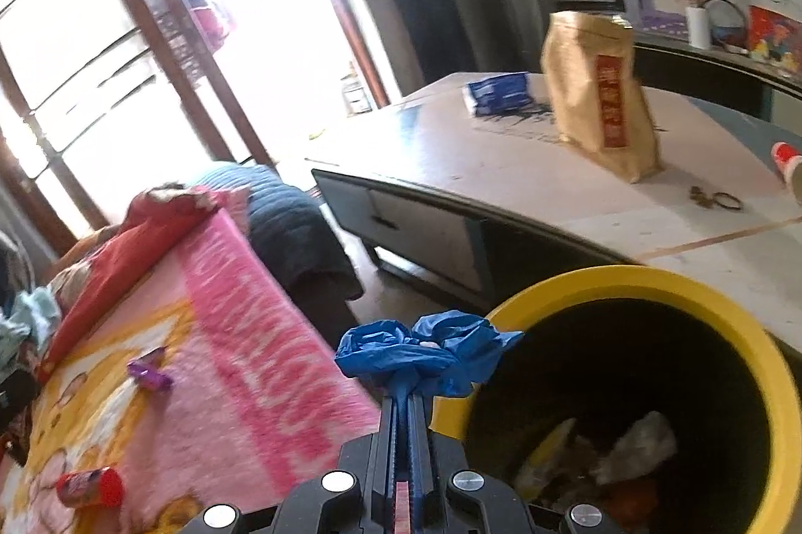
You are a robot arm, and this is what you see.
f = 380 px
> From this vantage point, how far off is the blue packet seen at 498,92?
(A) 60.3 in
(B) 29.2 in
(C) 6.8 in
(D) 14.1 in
B
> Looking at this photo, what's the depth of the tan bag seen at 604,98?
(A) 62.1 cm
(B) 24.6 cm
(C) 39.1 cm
C
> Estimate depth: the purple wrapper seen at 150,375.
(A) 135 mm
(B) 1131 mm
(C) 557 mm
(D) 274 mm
D
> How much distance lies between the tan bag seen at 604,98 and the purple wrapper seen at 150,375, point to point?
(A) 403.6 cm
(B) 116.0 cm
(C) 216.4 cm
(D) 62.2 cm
D
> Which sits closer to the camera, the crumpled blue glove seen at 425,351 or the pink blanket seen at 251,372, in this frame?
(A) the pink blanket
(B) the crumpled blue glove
B
